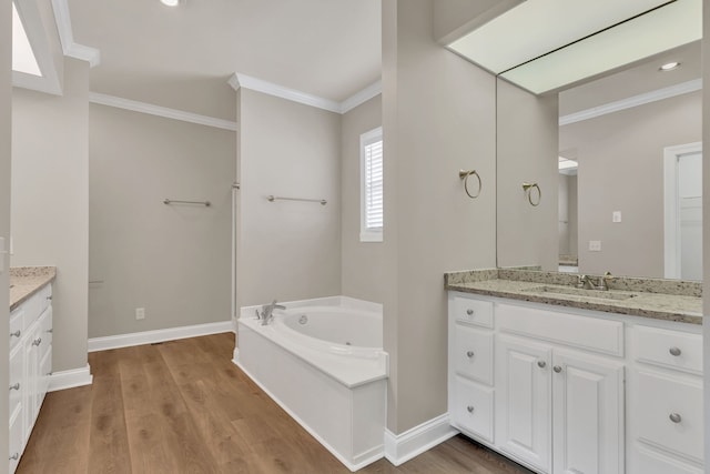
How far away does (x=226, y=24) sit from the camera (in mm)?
2395

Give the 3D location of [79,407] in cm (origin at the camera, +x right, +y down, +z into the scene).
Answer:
(-185, 114, 234)

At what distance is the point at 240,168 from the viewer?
3143mm

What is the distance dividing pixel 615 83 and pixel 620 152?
365 mm

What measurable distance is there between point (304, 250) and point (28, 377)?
2166mm

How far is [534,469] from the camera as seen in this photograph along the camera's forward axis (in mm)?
1629

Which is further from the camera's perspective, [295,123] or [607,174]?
[295,123]

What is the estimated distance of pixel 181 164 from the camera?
3.98 m

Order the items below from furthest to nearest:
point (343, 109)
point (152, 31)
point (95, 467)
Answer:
point (343, 109) > point (152, 31) > point (95, 467)

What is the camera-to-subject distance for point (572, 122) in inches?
80.4

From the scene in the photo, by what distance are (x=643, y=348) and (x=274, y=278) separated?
274 centimetres

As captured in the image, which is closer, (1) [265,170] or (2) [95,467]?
(2) [95,467]

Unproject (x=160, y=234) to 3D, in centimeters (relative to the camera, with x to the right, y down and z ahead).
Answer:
(-215, -2, 386)

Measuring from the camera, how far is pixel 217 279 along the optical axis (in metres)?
4.19

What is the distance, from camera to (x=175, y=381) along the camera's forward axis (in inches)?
108

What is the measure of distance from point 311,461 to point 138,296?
2.88m

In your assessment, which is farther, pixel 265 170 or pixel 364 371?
pixel 265 170

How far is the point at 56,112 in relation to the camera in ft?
8.66

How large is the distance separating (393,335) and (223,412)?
4.29 feet

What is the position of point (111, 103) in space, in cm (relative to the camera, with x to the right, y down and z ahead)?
(-249, -136, 358)

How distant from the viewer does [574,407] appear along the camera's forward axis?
4.88 ft

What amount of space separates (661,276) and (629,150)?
0.67 m

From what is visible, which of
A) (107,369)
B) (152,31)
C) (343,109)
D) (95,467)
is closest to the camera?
(95,467)
